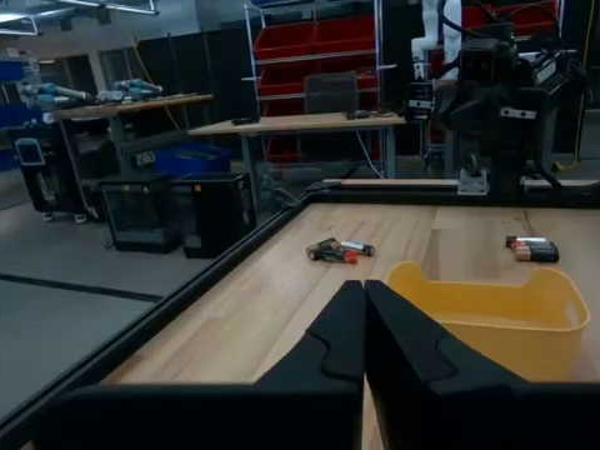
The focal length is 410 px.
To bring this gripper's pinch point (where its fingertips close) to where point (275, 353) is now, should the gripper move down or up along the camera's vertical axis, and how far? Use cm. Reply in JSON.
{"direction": "down", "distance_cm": 10.1}

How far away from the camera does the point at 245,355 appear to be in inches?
15.11

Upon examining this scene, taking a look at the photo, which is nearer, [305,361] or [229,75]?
[305,361]

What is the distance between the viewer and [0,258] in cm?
318.9

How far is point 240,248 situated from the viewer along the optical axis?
1.974ft

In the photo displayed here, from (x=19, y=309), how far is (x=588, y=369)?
8.996 ft

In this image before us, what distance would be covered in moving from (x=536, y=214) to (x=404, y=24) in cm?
322.6

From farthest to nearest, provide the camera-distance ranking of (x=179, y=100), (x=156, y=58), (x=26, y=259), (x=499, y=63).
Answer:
(x=156, y=58)
(x=179, y=100)
(x=26, y=259)
(x=499, y=63)

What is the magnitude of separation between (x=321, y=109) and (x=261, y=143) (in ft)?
2.34

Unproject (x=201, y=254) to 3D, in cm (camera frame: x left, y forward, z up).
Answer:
(65.7, 277.3, -19.9)

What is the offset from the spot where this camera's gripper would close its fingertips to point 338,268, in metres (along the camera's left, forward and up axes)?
(-0.035, 0.429, -0.037)

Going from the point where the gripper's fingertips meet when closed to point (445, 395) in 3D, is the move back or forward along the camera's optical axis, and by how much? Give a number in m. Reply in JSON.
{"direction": "back", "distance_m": 0.056}

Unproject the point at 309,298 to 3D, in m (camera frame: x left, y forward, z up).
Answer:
(-0.011, 0.471, -0.085)

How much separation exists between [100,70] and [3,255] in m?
2.75

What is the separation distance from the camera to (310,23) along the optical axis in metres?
3.62

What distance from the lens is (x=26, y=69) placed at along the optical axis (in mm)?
4500

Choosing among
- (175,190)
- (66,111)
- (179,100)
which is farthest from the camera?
(179,100)

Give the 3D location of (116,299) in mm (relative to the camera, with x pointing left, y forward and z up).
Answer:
(1031, 2337, -421)

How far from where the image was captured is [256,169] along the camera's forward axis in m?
3.61

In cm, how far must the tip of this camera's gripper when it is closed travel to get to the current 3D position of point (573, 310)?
29.3

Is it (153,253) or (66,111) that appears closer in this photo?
(153,253)

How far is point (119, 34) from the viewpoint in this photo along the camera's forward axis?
485.3 cm

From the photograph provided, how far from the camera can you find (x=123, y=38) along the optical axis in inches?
190.66

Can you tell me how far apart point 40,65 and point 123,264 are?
3605mm

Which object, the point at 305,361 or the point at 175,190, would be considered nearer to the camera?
the point at 305,361

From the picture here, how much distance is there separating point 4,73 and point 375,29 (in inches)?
149.26

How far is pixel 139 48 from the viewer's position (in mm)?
4667
